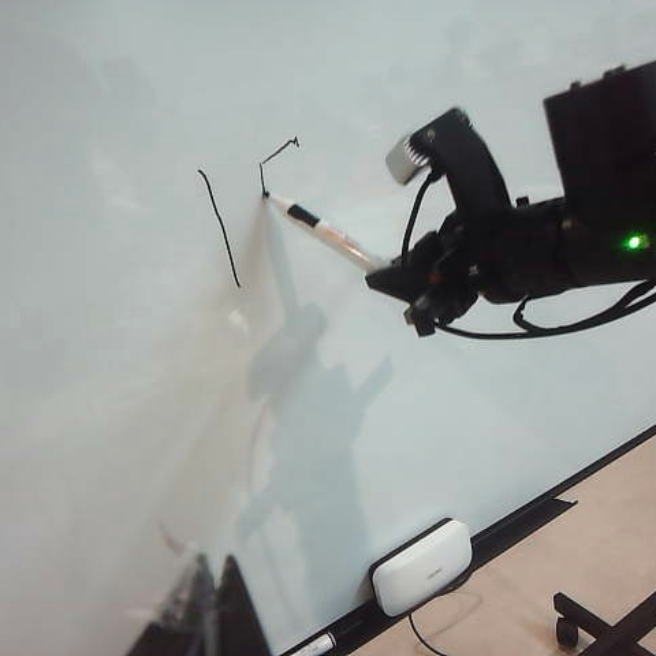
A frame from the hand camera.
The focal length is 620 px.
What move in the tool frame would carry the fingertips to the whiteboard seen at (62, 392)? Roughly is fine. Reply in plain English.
Move the gripper 16 centimeters to the left, 20 centimeters down and 34 centimeters forward.
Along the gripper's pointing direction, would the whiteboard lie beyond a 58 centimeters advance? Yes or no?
No
